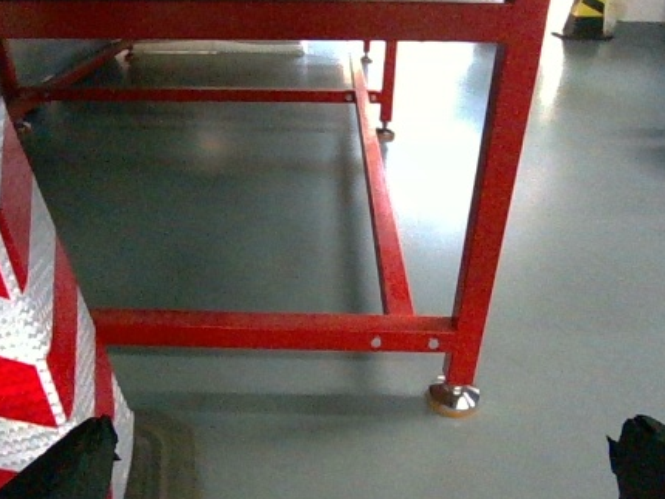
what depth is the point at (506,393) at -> I'd say 96.9cm.
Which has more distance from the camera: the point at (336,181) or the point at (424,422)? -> That's the point at (336,181).
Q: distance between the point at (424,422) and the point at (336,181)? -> 96.2cm
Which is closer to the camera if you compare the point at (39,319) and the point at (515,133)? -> The nearer one is the point at (39,319).
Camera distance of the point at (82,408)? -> 58.2cm from the camera.
